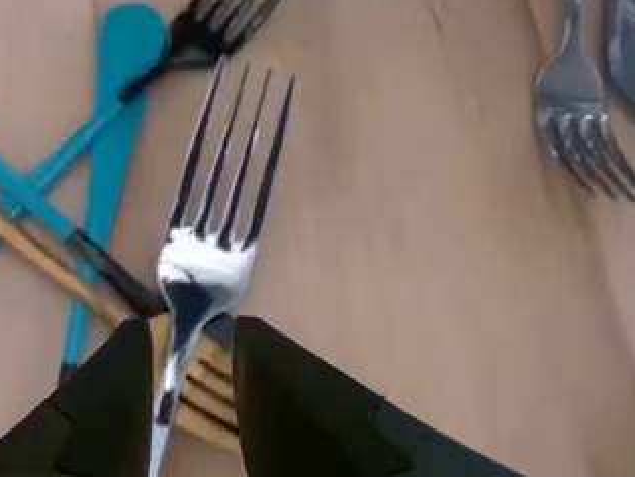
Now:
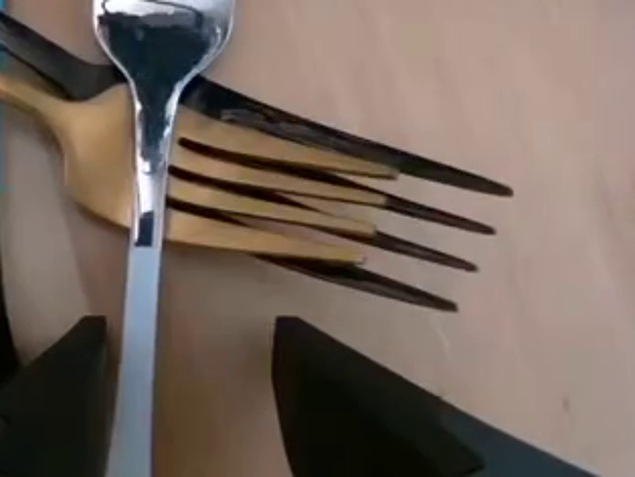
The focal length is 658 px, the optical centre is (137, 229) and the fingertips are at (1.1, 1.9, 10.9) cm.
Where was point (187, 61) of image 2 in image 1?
[212, 304]
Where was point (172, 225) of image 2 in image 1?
[184, 415]
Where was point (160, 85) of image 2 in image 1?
[192, 317]
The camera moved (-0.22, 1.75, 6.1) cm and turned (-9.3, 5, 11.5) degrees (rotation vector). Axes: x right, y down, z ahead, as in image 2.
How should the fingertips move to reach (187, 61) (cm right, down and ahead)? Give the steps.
In image 1: (212, 304)
Lens distortion: small
Without the rotation = (212, 304) rotated by (9.3, -5, -11.5) degrees = (157, 187)
Disparity in y = 187 - 61 = 126 px
Pixels from centre = 187 - 229 = -42 px
Depth = (focal length * move down - pixels from centre * move ahead) / disparity = (658 * 1.75 - (-42) * 6.1) / 126 = (1151.5 - (-256.2)) / 126 = 1407.7 / 126 = 11.2 cm
Right of the camera = (x - centre x) * depth / focal length = (187 - 137) * 11.2 / 658 = 0.9 cm
Down from the camera = (y - centre y) * depth / focal length = (61 - 229) * 11.2 / 658 = -2.9 cm
From the fingertips = (right, down, depth) - fingertips = (0.9, -2.9, 11.2) - (1.1, 1.9, 10.9) = (-0.2, -4.8, 0.3) cm
If I closed now, would that point be between the fingertips? no
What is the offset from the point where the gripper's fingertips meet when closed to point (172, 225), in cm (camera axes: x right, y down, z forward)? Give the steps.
In image 1: (184, 415)
Lens distortion: small
Without the rotation = (184, 415) rotated by (9.3, -5, -11.5) degrees = (151, 297)
Disparity in y = 297 - 225 = 72 px
Pixels from centre = 297 - 229 = 68 px
Depth = (focal length * move down - pixels from centre * move ahead) / disparity = (658 * 1.75 - 68 * 6.1) / 72 = (1151.5 - 414.8) / 72 = 736.7 / 72 = 10.2 cm
Right of the camera = (x - centre x) * depth / focal length = (172 - 137) * 10.2 / 658 = 0.5 cm
Down from the camera = (y - centre y) * depth / focal length = (225 - 229) * 10.2 / 658 = -0.1 cm
From the fingertips = (right, down, depth) - fingertips = (0.5, -0.1, 10.2) - (1.1, 1.9, 10.9) = (-0.6, -2.0, -0.7) cm
If I closed now, would that point be between the fingertips? no
